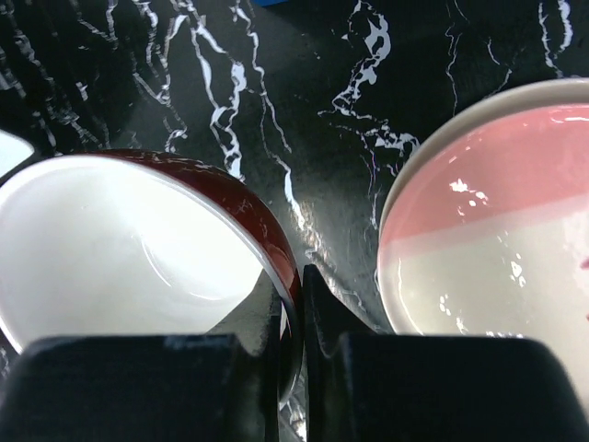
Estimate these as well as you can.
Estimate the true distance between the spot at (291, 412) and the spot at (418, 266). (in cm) approx. 21.4 centimetres
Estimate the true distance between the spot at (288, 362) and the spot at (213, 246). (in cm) approx. 6.8 centimetres
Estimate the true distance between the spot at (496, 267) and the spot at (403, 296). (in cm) approx. 6.5 centimetres
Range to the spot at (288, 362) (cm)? approx. 11.4 centimetres
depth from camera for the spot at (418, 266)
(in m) approx. 0.257 metres
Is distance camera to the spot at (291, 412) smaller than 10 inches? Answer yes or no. no
